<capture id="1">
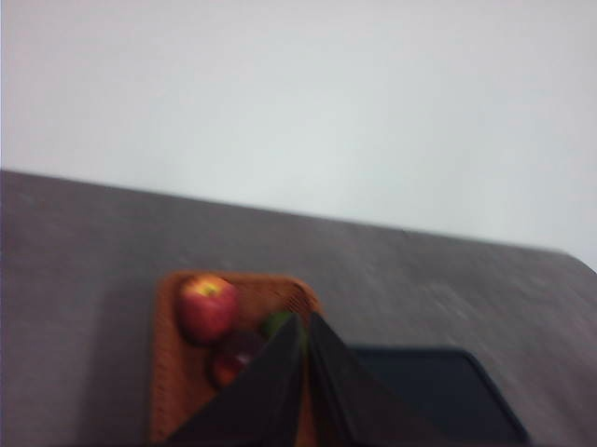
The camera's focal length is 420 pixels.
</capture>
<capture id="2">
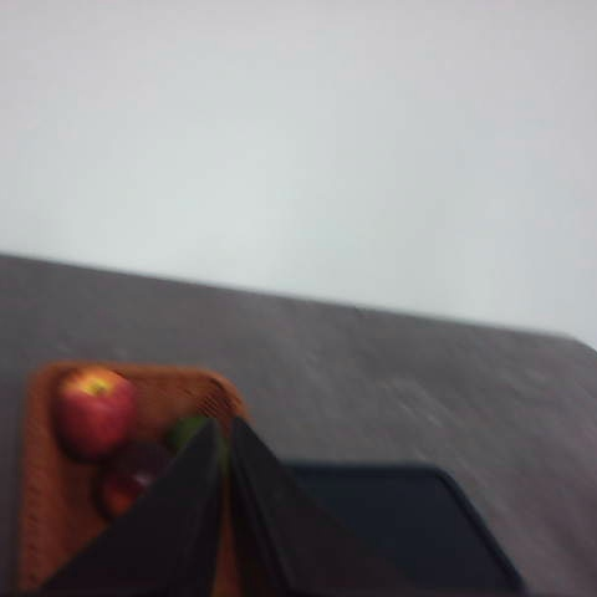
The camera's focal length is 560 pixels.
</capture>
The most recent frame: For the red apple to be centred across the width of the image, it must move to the right.
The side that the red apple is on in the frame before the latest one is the left.
